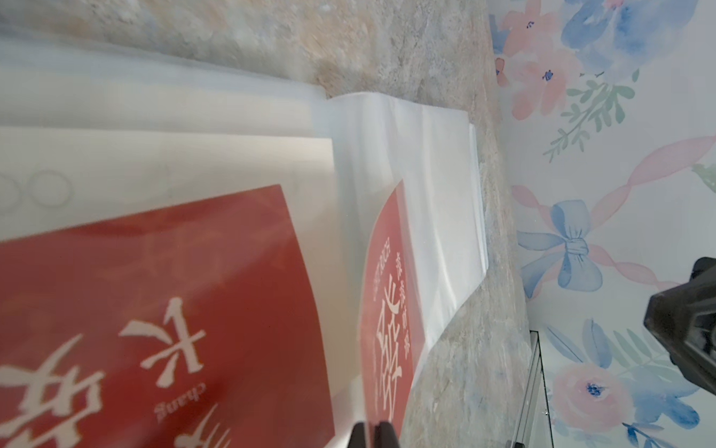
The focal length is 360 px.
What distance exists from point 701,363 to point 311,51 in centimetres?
22.8

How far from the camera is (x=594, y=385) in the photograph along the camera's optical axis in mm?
597

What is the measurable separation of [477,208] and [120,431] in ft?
1.134

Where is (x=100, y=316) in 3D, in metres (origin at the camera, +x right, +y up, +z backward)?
(-0.056, -0.019, -0.081)

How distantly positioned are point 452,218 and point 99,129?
23.9 cm

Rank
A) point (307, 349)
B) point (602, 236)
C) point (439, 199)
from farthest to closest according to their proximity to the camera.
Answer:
1. point (602, 236)
2. point (439, 199)
3. point (307, 349)

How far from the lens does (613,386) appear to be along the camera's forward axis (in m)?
0.581

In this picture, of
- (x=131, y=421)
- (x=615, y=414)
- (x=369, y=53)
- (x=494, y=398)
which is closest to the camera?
(x=131, y=421)

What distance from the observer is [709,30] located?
1.271 ft

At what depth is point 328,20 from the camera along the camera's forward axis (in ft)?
0.614

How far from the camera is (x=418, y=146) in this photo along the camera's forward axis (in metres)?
0.226

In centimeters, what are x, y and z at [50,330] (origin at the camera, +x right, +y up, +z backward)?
(-6.2, -2.0, -7.4)

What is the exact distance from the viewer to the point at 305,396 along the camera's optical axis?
126mm

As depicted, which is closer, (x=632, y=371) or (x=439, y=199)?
(x=439, y=199)

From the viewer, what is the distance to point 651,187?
18.24 inches

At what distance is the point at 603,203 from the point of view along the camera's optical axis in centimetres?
49.9

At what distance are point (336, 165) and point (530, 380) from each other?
556mm

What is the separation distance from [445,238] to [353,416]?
14.9 centimetres

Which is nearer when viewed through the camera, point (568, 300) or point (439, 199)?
point (439, 199)

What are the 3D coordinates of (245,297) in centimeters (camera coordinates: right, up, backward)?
(-3.4, -2.1, -10.9)

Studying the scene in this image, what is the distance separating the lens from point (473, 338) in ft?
1.129

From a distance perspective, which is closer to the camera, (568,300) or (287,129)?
(287,129)
